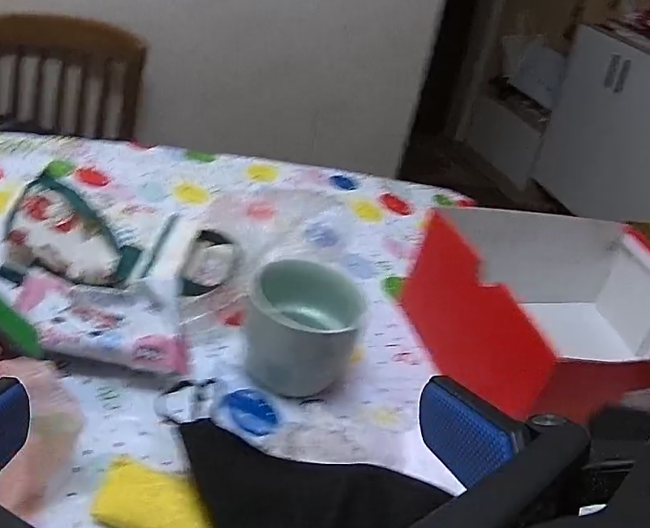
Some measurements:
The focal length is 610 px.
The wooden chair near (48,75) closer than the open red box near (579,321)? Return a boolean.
false
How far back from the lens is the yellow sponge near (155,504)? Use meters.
approximately 0.311 m
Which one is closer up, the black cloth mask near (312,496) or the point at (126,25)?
the black cloth mask near (312,496)
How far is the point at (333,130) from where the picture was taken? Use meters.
approximately 1.554 m
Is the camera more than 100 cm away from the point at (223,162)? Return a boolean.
false
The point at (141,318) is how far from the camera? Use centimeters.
approximately 43.4 cm
